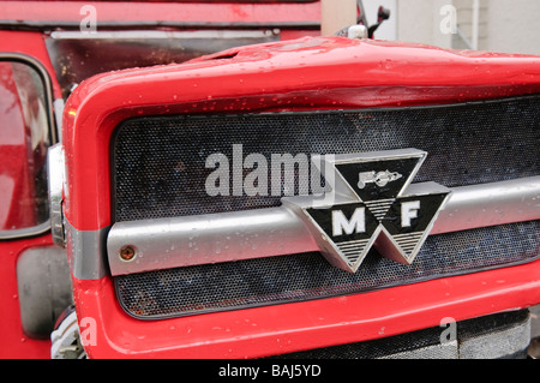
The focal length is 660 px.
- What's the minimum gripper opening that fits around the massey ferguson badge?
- 18.3 cm
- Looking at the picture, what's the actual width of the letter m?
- 4.1 cm
